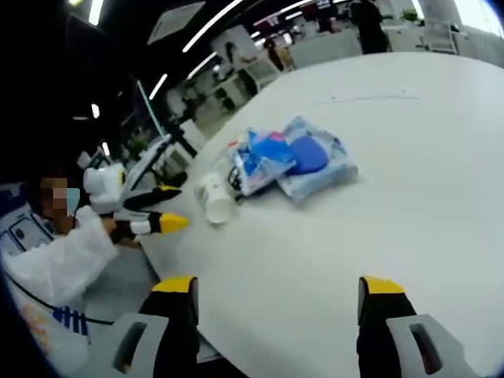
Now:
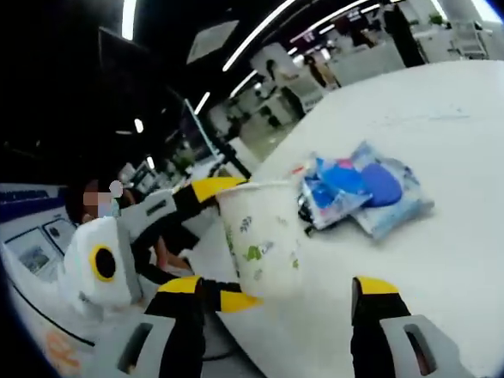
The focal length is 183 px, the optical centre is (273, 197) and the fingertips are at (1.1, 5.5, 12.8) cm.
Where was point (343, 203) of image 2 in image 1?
[266, 169]
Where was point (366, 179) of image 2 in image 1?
[294, 150]
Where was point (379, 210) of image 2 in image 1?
[303, 177]
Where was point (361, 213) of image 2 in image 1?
[286, 180]
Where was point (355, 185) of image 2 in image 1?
[281, 154]
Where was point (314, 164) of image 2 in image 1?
[247, 137]
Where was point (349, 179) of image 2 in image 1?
[277, 150]
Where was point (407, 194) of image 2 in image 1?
[332, 162]
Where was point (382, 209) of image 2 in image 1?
[306, 176]
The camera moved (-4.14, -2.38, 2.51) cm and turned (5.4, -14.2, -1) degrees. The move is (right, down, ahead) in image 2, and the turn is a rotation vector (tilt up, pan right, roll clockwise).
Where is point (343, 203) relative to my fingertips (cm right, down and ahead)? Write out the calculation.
Same point in image 1: (266, 169)
Lens distortion: too large to triangulate
Depth by eye ≈ 24.4 cm
Right of the camera ≈ 9.8 cm
Down from the camera ≈ 0.8 cm
From the fingertips = (right, down, depth) - fingertips = (9.8, 0.8, 24.4) - (1.1, 5.5, 12.8) = (8.7, -4.7, 11.6) cm
If I closed now, would that point be between the fingertips? no
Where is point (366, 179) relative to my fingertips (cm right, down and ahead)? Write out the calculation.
Same point in image 1: (294, 150)
Lens distortion: too large to triangulate
Depth by eye ≈ 29.1 cm
Right of the camera ≈ 16.3 cm
Down from the camera ≈ -3.1 cm
From the fingertips = (right, down, depth) - fingertips = (16.3, -3.1, 29.1) - (1.1, 5.5, 12.8) = (15.2, -8.6, 16.3) cm
If I closed now, would that point be between the fingertips? no
